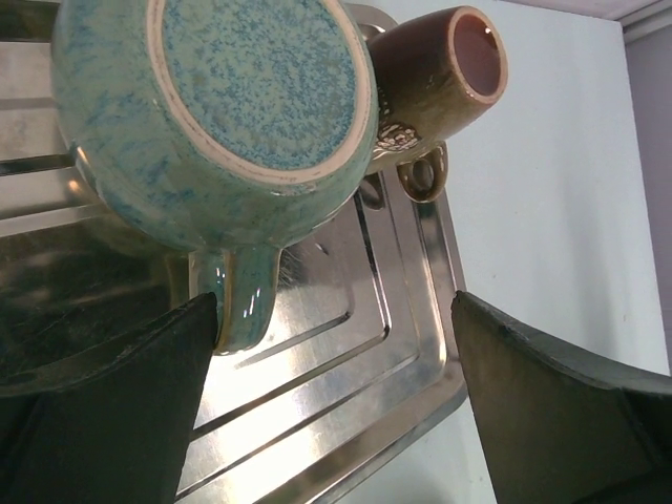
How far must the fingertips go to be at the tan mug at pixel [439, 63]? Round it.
Around 11 cm to the tan mug at pixel [439, 63].
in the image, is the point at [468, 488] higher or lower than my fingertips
In the image, the point at [468, 488] appears lower than the fingertips.
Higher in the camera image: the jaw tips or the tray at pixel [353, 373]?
The jaw tips are higher in the camera image.
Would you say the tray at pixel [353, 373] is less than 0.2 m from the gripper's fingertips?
yes
